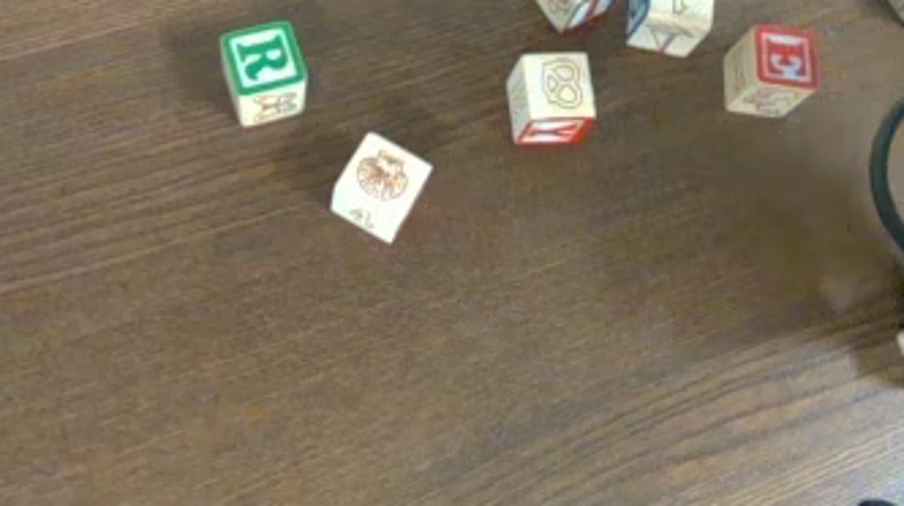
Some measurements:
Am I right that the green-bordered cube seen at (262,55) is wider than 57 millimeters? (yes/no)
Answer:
No
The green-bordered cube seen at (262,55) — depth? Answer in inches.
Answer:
14
